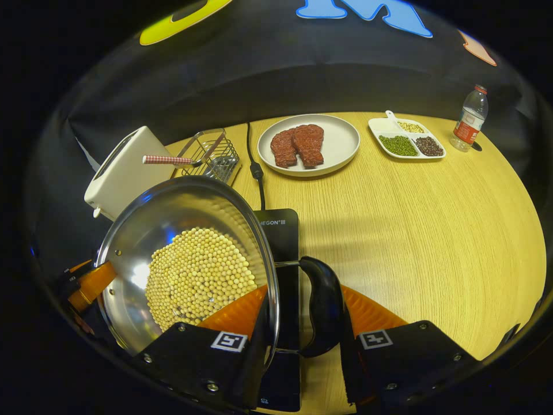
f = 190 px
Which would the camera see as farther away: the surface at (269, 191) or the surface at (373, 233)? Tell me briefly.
The surface at (269, 191), I'd say.

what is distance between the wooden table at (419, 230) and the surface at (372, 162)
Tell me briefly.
169 millimetres

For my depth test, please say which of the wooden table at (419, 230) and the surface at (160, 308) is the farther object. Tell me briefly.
The wooden table at (419, 230) sits farther back.

